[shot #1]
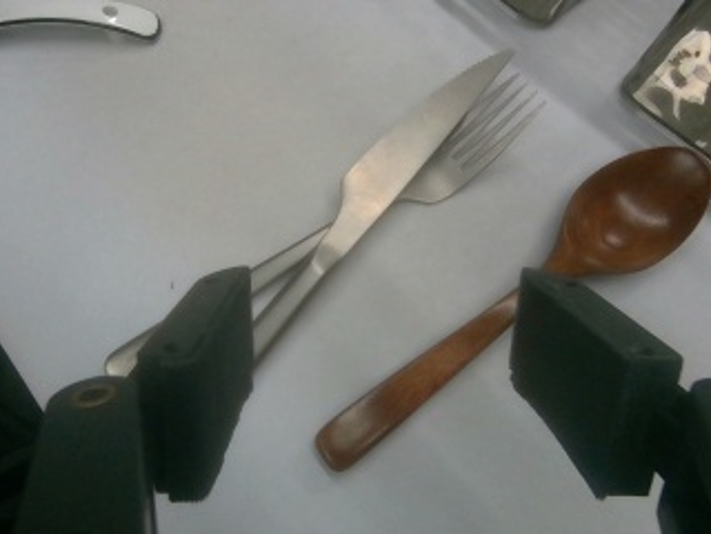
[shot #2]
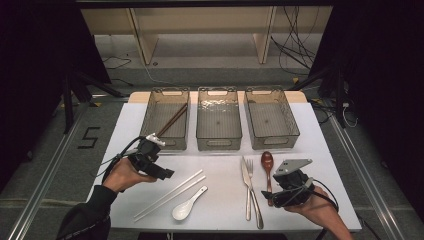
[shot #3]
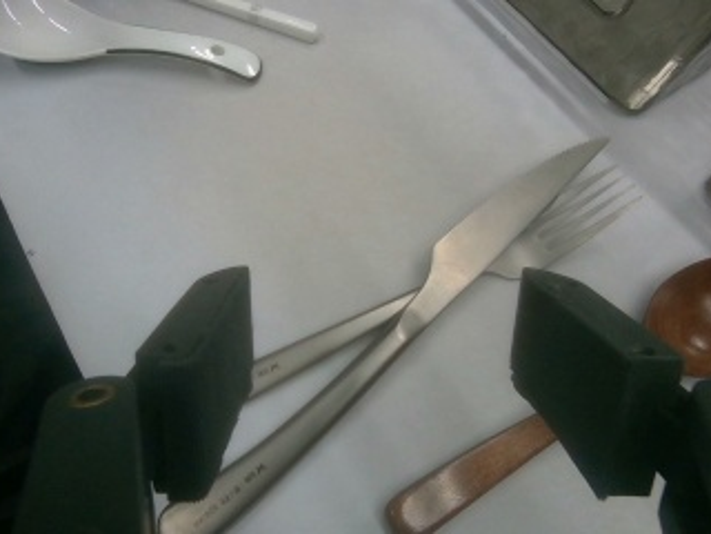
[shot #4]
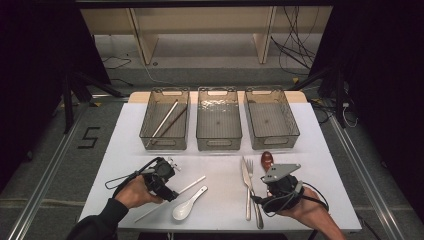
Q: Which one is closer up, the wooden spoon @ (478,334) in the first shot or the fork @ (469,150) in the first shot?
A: wooden spoon
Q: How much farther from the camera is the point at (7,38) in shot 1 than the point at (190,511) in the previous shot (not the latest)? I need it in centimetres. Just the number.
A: 6.0
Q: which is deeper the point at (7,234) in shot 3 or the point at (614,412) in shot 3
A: point at (7,234) in shot 3
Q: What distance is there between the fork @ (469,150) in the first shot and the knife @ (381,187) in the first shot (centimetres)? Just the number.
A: 4.5
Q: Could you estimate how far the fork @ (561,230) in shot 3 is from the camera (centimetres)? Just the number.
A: 21.0
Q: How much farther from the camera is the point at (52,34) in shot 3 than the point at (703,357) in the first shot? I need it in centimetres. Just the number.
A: 3.3
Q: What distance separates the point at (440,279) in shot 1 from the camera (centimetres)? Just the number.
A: 18.8
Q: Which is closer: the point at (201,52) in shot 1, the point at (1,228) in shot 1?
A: point at (1,228) in shot 1
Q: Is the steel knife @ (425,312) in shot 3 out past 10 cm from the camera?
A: Yep.
